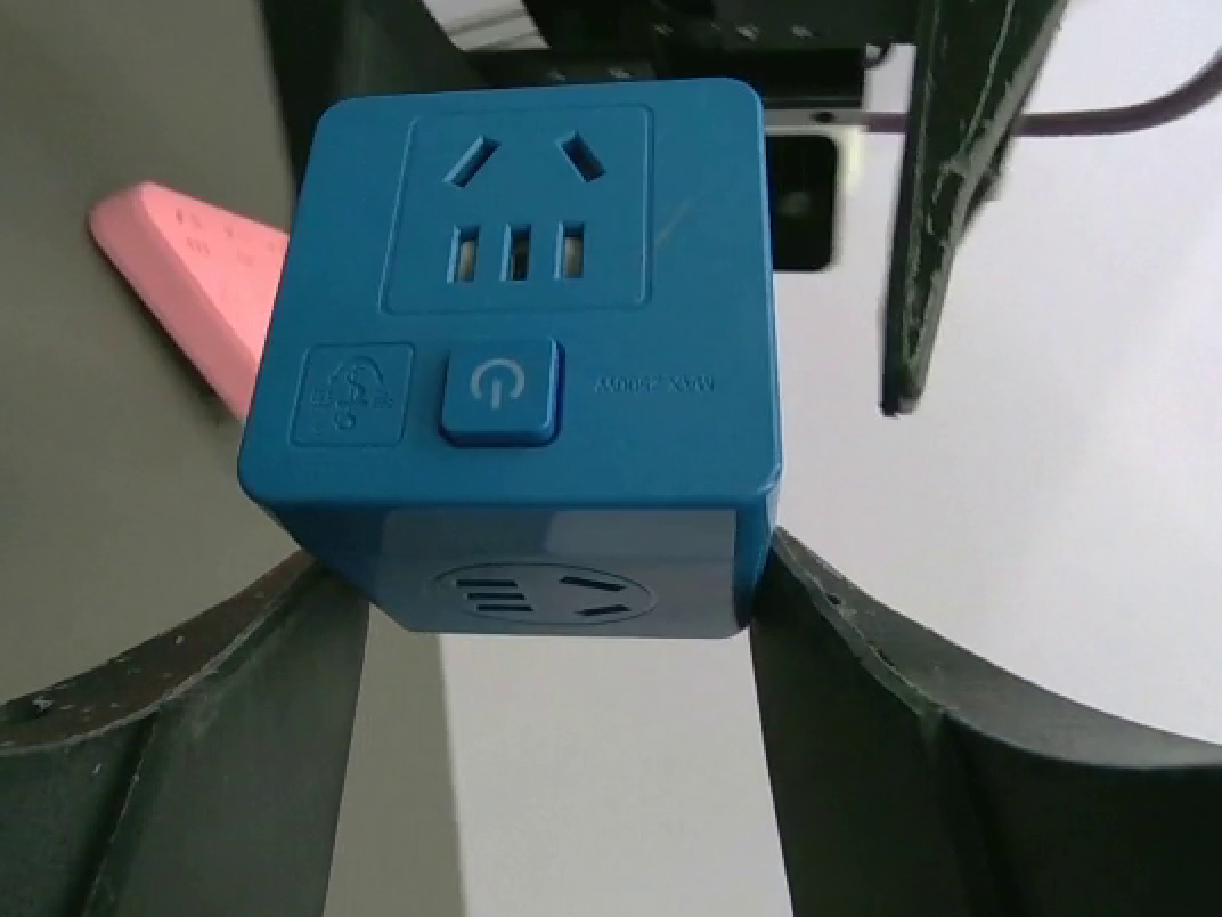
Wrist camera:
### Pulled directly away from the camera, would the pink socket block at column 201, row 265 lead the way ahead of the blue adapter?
yes

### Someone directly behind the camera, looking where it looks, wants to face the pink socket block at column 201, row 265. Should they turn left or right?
left

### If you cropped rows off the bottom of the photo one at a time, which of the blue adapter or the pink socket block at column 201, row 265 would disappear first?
the blue adapter

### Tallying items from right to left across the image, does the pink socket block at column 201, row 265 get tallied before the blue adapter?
no

